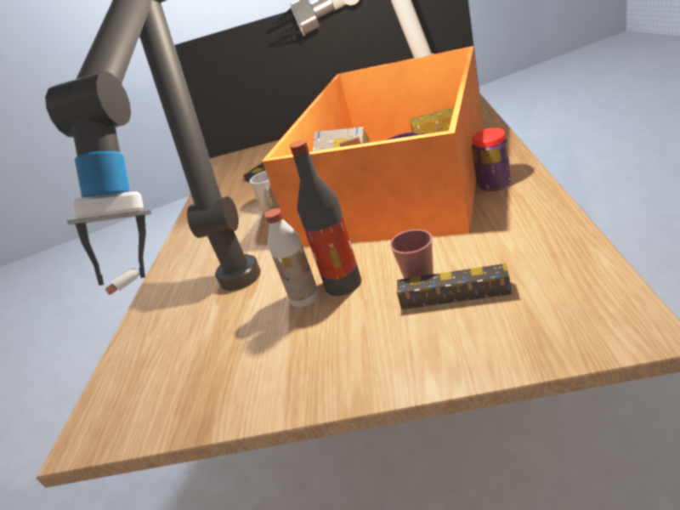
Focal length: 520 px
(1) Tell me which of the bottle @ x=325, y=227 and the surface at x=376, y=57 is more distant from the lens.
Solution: the surface at x=376, y=57
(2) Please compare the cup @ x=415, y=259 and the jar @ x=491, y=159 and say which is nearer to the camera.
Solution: the cup
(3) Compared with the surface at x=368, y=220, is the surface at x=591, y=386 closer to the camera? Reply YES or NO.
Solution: YES
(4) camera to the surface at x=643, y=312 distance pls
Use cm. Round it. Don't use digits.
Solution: seventy-six centimetres
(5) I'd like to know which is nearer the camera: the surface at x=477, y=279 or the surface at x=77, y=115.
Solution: the surface at x=77, y=115
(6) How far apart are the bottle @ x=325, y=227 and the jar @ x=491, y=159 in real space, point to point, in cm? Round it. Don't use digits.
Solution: forty-four centimetres
